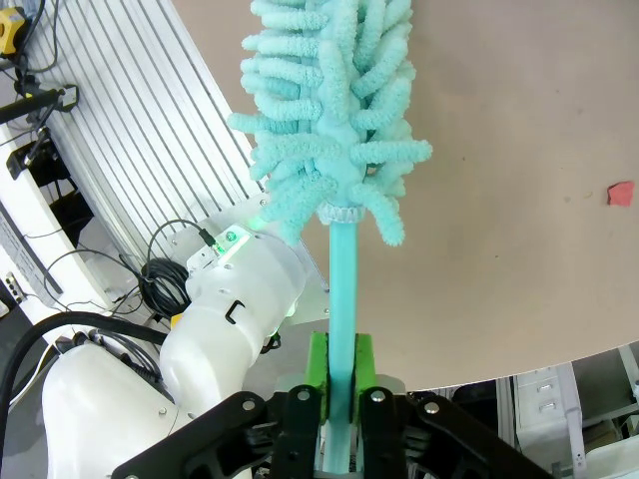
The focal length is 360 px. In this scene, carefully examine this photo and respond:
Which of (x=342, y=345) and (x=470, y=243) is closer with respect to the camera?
(x=342, y=345)

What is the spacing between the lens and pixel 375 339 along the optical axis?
43.4 cm

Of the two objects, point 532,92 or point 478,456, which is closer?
point 478,456

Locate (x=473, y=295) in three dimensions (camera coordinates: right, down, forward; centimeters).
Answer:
(16.8, 4.8, 35.3)

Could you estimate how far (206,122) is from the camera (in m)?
0.487

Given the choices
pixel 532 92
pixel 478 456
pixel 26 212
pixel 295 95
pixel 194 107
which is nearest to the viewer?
pixel 478 456

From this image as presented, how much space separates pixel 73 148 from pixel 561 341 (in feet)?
2.816

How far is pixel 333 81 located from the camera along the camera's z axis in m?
0.096

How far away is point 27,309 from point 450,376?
1050 millimetres

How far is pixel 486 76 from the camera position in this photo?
0.238 m

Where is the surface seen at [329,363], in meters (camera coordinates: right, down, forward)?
(0.006, 0.040, 0.123)

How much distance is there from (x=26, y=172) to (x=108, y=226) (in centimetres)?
21.2

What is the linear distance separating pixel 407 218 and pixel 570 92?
0.615ft

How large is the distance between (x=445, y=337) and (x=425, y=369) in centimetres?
6.5

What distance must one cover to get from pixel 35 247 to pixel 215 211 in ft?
1.497

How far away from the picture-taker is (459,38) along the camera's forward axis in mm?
229

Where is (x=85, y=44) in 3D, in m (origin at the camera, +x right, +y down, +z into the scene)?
(-0.384, -0.348, 0.461)

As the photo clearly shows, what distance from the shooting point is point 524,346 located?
363 millimetres

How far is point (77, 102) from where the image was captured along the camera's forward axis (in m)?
0.537

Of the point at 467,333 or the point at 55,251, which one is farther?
the point at 55,251

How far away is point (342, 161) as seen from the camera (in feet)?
0.337

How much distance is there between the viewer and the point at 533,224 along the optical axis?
0.288m

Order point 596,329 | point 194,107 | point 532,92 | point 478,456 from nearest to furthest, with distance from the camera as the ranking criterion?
point 478,456 < point 532,92 < point 596,329 < point 194,107
